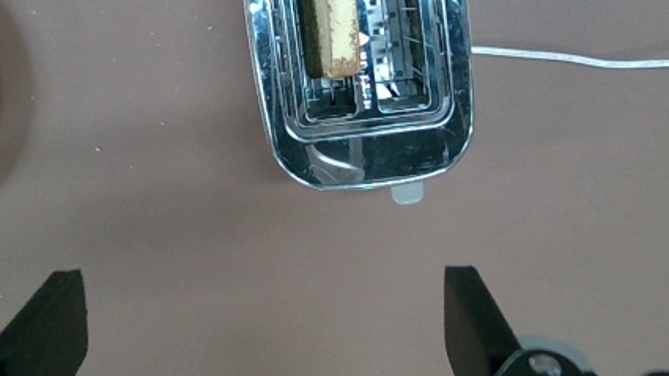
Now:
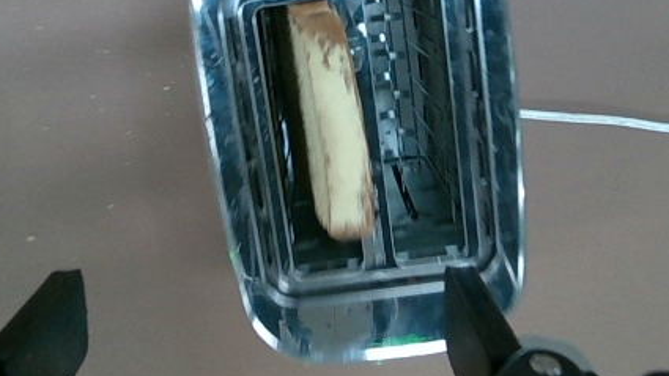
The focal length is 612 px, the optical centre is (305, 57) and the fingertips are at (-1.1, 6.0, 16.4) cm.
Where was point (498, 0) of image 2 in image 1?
out of view
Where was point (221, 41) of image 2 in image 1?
out of view
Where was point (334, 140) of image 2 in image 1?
out of view
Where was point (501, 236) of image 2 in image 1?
[455, 91]
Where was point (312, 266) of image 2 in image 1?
[320, 117]
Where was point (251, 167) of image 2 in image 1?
[277, 41]
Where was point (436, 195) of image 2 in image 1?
[412, 84]
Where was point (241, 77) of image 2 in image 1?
out of view
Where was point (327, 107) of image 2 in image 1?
out of view
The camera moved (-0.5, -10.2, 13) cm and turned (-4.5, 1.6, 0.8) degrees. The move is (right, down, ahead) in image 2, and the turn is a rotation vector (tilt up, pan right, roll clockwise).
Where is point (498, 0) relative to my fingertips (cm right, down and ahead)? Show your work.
Match in image 1: out of view, so can't triangulate
Estimated depth ~ 28.9 cm
Right of the camera = (x - centre x) * depth / focal length = (498 - 305) * 28.9 / 612 = 9.1 cm
Down from the camera = (y - centre y) * depth / focal length = (0 - 57) * 28.9 / 612 = -2.7 cm
From the fingertips = (right, down, depth) - fingertips = (9.1, -2.7, 28.9) - (-1.1, 6.0, 16.4) = (10.2, -8.7, 12.5) cm
Would the fingertips close on that exact spot? no
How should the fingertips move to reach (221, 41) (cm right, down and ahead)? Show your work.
Match in image 1: out of view, so can't triangulate
Estimated depth ~ 29.1 cm
Right of the camera = (x - centre x) * depth / focal length = (221 - 305) * 29.1 / 612 = -4.0 cm
Down from the camera = (y - centre y) * depth / focal length = (41 - 57) * 29.1 / 612 = -0.8 cm
From the fingertips = (right, down, depth) - fingertips = (-4.0, -0.8, 29.1) - (-1.1, 6.0, 16.4) = (-2.9, -6.8, 12.7) cm
Would the fingertips close on that exact spot? no
